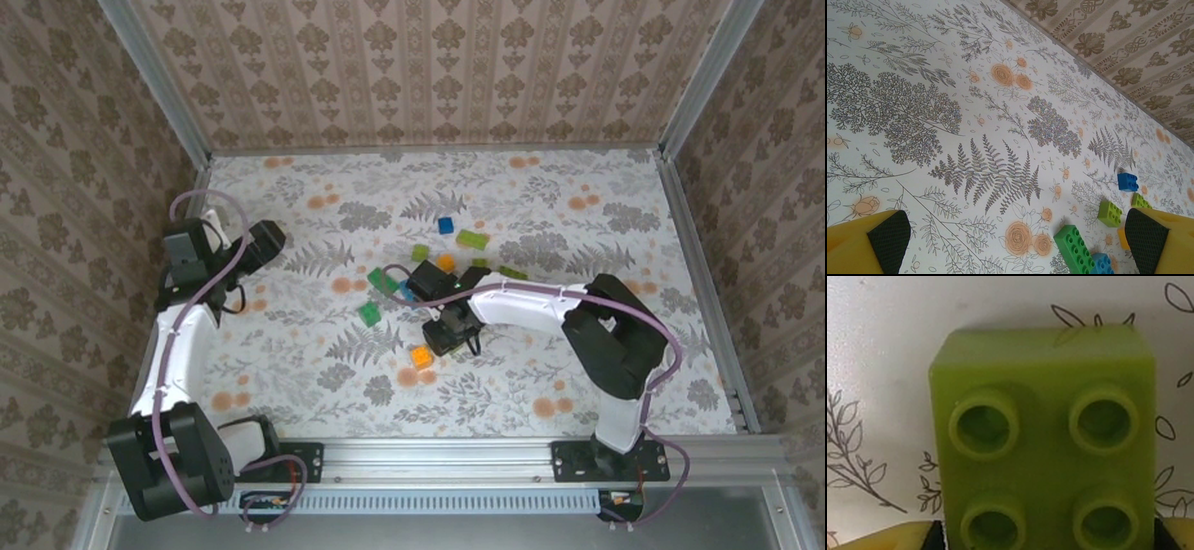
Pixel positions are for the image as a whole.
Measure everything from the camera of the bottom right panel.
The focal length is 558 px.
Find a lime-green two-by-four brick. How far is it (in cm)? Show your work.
Pixel: (1045, 461)
Edges: (944, 500), (1153, 500)
Size in the image = 1153 - 944 = 209 px
Real size: about 3.1 cm
Distance = focal length * real size / size in the image = 558 * 3.1 / 209 = 8.3 cm
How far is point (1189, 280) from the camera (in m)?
0.092
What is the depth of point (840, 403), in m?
0.098
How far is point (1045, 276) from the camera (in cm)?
9.2
